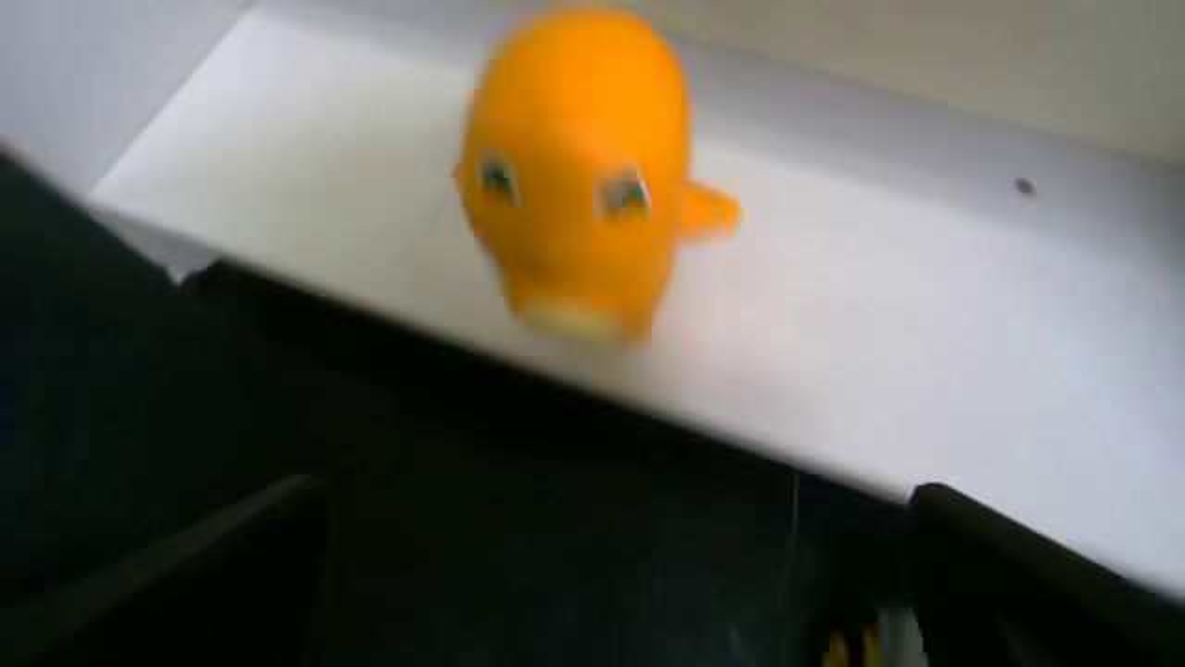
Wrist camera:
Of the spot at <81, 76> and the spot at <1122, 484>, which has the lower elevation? spot at <1122, 484>
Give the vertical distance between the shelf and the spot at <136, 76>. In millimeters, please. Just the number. 16
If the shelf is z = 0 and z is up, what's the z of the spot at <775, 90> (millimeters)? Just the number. 0
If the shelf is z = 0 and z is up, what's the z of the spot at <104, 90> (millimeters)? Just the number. 21
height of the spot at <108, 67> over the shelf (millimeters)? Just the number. 27
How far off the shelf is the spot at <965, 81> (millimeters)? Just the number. 16
